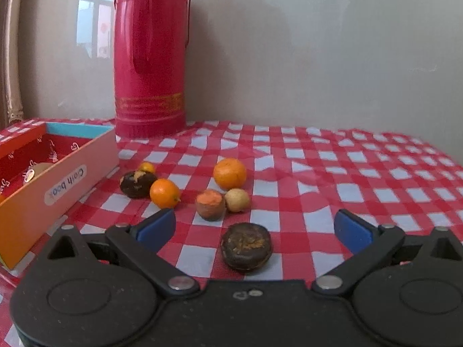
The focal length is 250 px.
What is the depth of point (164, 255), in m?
0.19
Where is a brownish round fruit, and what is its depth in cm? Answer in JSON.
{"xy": [209, 202], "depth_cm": 23.0}
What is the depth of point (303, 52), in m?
0.52
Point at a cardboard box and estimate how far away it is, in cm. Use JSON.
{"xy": [81, 153], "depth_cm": 24.0}
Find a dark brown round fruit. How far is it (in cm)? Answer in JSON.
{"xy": [246, 243], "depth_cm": 18.3}
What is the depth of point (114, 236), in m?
0.08
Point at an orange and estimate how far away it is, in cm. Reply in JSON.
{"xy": [229, 171], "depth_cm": 28.4}
